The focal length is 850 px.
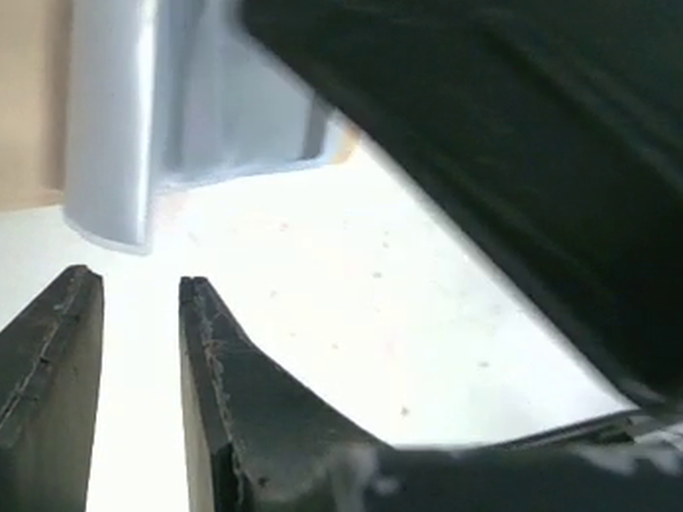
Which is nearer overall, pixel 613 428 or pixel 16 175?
pixel 16 175

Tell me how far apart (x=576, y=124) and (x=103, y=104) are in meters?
0.13

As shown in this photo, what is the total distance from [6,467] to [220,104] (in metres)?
0.18

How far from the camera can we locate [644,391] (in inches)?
4.71

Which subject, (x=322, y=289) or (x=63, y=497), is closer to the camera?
(x=63, y=497)

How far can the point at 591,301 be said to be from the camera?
0.12 meters

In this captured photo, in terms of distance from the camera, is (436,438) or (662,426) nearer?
(436,438)

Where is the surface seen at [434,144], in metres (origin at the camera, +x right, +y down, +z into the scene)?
(0.013, -0.016, 0.124)

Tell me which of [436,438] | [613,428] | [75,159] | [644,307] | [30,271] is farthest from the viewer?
[613,428]

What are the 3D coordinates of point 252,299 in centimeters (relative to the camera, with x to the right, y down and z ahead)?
(-3.2, 1.5, 30.2)

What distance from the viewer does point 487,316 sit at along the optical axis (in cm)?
41.1

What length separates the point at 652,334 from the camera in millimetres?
124

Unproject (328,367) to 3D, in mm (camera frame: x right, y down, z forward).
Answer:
(-7, 45, 351)

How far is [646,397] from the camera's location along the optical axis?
0.12 metres

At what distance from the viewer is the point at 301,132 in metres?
0.26

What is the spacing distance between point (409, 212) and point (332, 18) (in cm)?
21.8

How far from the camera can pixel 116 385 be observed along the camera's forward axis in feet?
0.91

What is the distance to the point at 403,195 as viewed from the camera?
0.33m

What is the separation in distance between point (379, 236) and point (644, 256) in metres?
0.21

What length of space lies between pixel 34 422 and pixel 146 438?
0.23m

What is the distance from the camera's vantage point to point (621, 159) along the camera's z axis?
0.12 meters

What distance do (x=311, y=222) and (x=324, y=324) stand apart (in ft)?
0.17

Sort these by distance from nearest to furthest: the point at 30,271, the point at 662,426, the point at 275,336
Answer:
the point at 30,271 → the point at 275,336 → the point at 662,426
